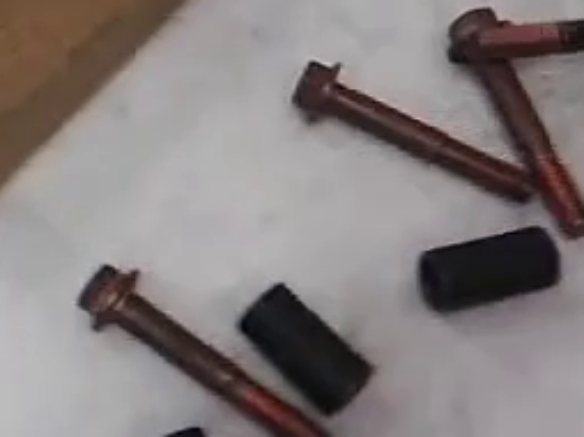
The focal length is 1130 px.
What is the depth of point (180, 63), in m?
0.341
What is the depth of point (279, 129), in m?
0.332
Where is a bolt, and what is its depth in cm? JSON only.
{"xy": [194, 355], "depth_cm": 28.9}
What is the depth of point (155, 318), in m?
0.291
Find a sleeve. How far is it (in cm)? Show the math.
Pixel: (486, 272)
Endpoints: (419, 286), (560, 253)
Apparent span = sqrt((560 - 419)**2 + (286 - 253)**2) = 145 px
Real span ~ 3.8 cm
Depth = focal length * real span / apparent span = 1130 * 3.8 / 145 = 29.6 cm
